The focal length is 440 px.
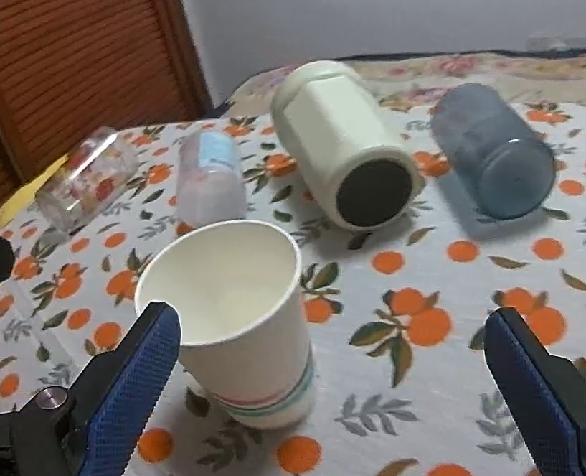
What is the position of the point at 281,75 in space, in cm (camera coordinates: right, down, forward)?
(-4.5, -55.0, 142.8)

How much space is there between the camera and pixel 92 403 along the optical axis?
7.7cm

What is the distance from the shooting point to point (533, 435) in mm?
79

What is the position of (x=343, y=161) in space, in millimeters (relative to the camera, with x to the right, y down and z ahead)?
(30, -46, 261)

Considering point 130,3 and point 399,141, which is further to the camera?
point 130,3

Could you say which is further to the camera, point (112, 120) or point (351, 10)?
point (351, 10)

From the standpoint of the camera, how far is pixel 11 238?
0.417m

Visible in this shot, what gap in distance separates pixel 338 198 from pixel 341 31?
6.837 feet

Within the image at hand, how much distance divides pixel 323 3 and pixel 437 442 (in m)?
2.227

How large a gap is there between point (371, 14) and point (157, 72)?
1.237 m

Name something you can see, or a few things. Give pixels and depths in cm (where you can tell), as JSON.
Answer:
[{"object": "printed cloth", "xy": [449, 378], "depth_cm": 20.0}, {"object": "paper cup", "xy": [240, 327]}, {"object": "cream canister", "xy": [341, 151], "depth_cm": 26.6}]

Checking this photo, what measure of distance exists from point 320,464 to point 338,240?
159 millimetres

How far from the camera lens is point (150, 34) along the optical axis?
47.10 inches

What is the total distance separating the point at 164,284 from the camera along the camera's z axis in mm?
190

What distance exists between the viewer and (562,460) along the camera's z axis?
2.50 inches

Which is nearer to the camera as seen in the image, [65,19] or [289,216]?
[289,216]

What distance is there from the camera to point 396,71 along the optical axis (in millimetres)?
1287

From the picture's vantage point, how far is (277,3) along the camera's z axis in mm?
2070
